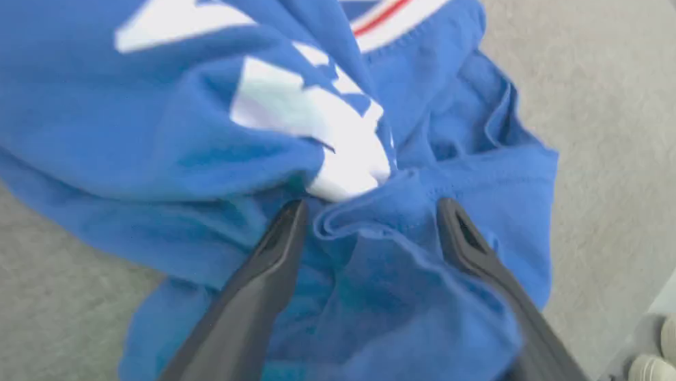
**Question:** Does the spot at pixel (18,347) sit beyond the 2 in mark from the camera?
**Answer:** yes

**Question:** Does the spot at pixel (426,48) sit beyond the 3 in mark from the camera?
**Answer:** yes

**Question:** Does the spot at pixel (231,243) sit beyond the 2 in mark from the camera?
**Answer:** yes

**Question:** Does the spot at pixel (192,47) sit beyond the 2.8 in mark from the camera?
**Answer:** yes

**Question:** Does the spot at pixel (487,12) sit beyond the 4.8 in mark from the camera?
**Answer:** yes

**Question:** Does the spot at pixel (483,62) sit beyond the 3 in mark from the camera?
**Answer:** yes

